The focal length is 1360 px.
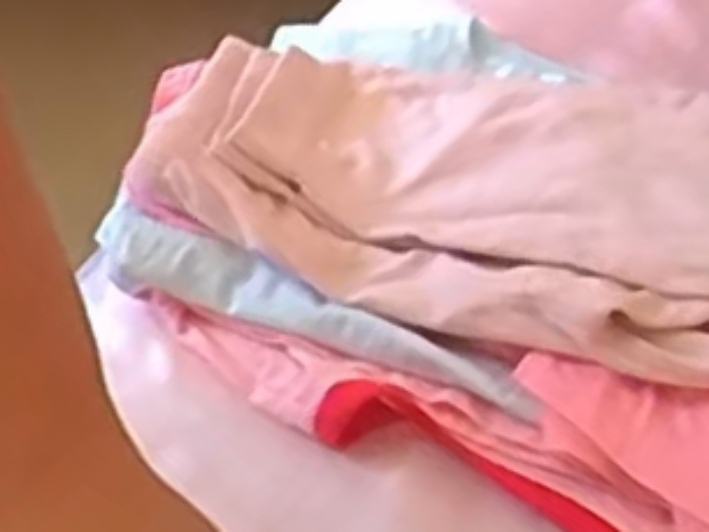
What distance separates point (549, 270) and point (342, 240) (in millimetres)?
98

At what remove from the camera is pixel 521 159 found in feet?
2.116

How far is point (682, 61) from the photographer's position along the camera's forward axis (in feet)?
2.389

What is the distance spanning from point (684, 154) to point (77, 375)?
35.4cm

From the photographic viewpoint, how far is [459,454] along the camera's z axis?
57.5 cm

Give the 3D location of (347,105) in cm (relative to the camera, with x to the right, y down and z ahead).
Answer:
(-0.3, -8.1, 68.7)

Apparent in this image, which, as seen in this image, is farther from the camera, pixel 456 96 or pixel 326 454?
pixel 456 96

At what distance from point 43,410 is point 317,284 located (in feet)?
0.816

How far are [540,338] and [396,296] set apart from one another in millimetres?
69

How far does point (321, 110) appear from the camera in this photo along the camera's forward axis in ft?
2.265

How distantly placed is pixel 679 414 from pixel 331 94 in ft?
0.824

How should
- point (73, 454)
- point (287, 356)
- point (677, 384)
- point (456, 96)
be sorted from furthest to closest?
1. point (456, 96)
2. point (287, 356)
3. point (677, 384)
4. point (73, 454)

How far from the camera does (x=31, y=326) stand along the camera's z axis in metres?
0.374

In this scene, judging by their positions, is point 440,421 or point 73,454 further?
point 440,421

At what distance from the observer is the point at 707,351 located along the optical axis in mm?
544

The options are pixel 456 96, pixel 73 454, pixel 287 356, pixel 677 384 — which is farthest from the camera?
pixel 456 96

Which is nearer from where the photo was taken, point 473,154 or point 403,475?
point 403,475

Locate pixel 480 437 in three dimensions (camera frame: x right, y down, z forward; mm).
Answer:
(54, 73, 579)

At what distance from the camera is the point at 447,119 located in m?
0.670

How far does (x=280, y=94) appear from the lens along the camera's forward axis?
698 mm

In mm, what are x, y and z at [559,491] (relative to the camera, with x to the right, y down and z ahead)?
(84, 93, 560)

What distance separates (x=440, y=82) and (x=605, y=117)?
0.086 metres

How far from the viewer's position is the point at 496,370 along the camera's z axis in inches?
22.77
